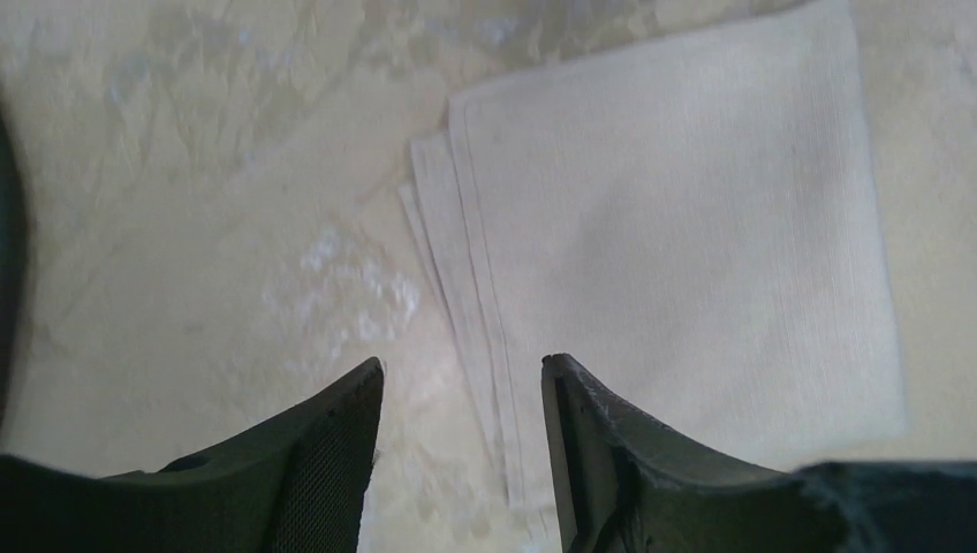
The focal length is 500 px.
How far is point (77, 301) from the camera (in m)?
0.301
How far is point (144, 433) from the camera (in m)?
0.312
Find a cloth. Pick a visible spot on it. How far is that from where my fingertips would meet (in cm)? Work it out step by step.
Where the fingertips would meet: pixel (469, 365), depth ~ 14.8 cm
Cloth: pixel (645, 190), depth ~ 28.6 cm
Ahead = object depth - fingertip depth = 28.6 - 14.8 = 13.8 cm
Right of the fingertips ~ 9.4 cm
Down from the fingertips ~ -7.7 cm
Total distance = sqrt(ahead**2 + right**2 + down**2) = sqrt(13.8**2 + 9.4**2 + (-7.7)**2) = 18.4 cm
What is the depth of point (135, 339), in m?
0.304
